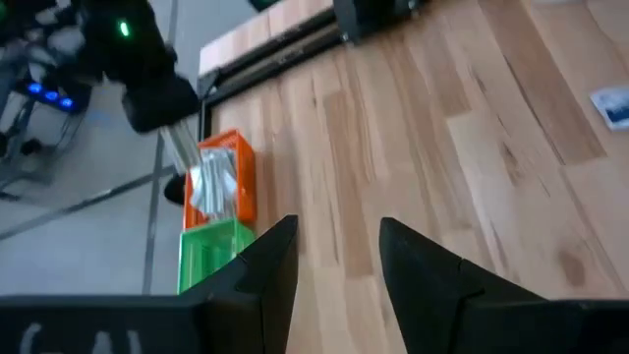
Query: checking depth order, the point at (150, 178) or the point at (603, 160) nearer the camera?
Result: The point at (603, 160).
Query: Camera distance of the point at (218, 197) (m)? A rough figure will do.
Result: 0.49 m.
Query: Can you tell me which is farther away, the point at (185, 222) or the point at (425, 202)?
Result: The point at (185, 222).
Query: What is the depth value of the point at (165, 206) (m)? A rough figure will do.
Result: 1.95 m.
